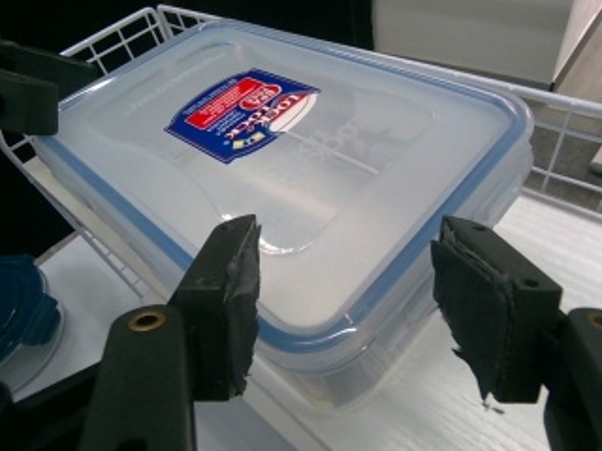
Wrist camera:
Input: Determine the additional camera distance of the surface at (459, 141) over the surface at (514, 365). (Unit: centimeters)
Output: I'd say 14.0 cm.
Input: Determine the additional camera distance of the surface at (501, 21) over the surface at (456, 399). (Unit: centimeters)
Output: I'd say 111.7 cm.
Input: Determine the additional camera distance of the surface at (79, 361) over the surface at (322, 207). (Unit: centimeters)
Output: I'd say 22.0 cm.
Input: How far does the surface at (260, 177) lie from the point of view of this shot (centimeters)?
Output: Approximately 22.4 cm.
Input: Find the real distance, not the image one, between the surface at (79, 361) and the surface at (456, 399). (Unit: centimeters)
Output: My estimate is 36.2 cm.
